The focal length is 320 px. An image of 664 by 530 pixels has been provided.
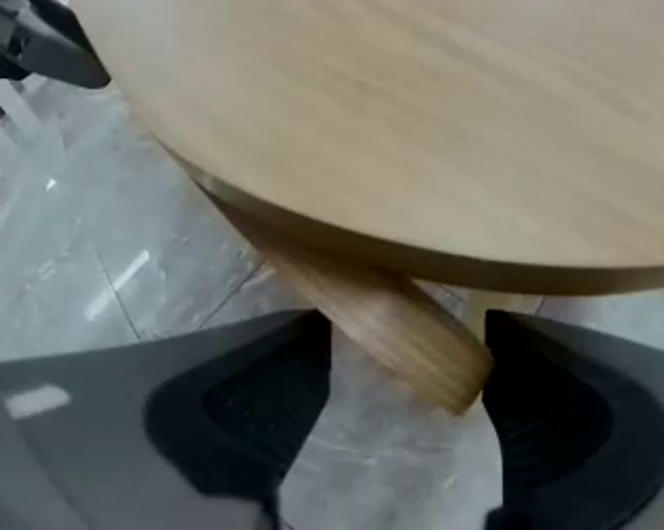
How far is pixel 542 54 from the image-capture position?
0.164 feet

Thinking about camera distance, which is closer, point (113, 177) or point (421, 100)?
point (421, 100)

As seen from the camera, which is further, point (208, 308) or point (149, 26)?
point (208, 308)

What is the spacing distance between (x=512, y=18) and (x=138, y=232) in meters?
0.742

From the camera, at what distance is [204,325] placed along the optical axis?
547mm

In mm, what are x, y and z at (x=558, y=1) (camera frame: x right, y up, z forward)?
(66, 74, 56)

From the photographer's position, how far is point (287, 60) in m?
0.065

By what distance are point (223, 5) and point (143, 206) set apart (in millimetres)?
693

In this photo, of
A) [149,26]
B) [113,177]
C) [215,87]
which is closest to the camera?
[215,87]

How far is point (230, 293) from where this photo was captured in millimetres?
557

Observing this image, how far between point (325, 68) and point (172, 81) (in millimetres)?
42

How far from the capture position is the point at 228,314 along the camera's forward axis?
1.792ft

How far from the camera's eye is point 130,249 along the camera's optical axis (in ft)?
2.096

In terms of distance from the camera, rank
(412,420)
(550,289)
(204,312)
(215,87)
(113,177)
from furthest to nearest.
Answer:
(113,177), (204,312), (412,420), (215,87), (550,289)

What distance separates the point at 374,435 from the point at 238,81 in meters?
0.462

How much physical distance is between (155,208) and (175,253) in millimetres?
130

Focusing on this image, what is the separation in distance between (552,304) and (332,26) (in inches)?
19.72

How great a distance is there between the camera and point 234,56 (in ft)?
0.233

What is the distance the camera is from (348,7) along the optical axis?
0.233 ft

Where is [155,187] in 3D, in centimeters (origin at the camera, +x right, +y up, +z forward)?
(-39.7, 14.8, 68.7)

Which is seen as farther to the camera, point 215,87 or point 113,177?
point 113,177

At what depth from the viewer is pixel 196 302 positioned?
1.849 ft

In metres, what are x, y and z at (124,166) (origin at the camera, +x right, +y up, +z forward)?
(-0.531, 0.208, 0.744)
